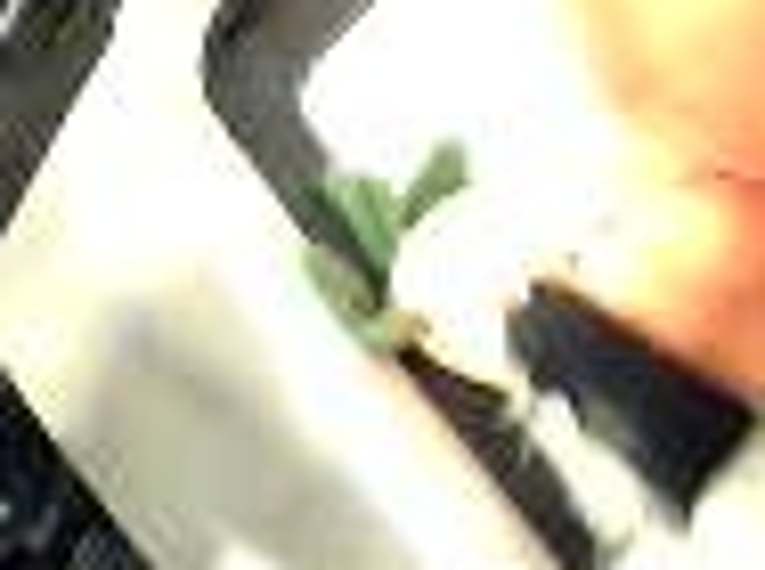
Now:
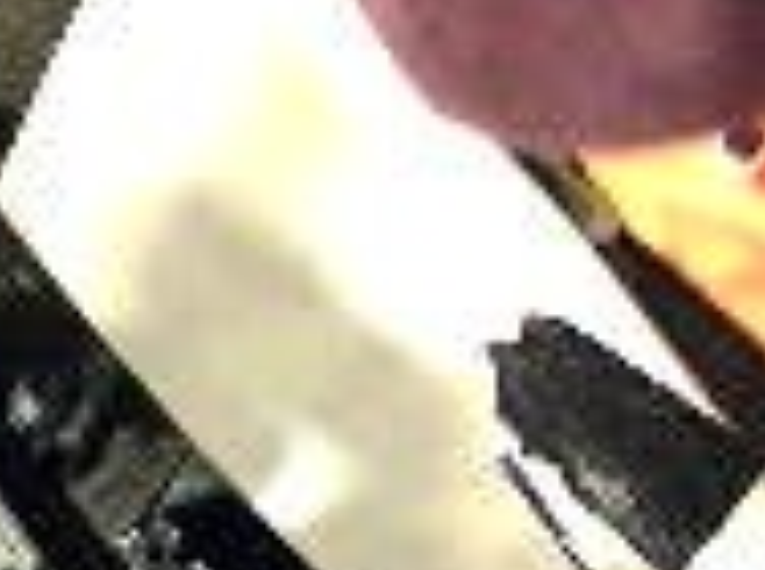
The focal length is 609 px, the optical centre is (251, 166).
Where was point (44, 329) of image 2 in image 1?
[11, 430]
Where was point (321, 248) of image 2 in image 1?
[255, 376]
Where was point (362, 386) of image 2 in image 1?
[292, 504]
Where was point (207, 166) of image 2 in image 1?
[164, 297]
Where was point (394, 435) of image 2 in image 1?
[320, 548]
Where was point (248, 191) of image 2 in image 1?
[194, 322]
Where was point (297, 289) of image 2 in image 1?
[233, 411]
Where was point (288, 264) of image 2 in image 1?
[227, 389]
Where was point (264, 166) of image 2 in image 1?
[208, 302]
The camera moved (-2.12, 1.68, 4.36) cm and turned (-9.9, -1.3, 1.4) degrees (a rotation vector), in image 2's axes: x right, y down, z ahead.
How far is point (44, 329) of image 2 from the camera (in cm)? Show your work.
Same point in image 1: (11, 430)
Lens distortion: too large to triangulate
Depth by eye ≈ 65.4 cm
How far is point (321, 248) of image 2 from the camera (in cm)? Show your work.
Same point in image 1: (255, 376)
Lens distortion: small
Corrected for the turn = (255, 376) rotated by (9.9, 1.3, -1.4) degrees = (272, 264)
Shift in x = 272 - 321 = -49 px
Pixels from centre = 272 - 251 = 21 px
Depth = (focal length · move right - pixels from centre · move ahead) / shift = (609 · (-2.12) - 21 · 4.36) / (-49) = (-1291.08 - 91.56) / (-49) = -1382.64 / (-49) = 28.2 cm
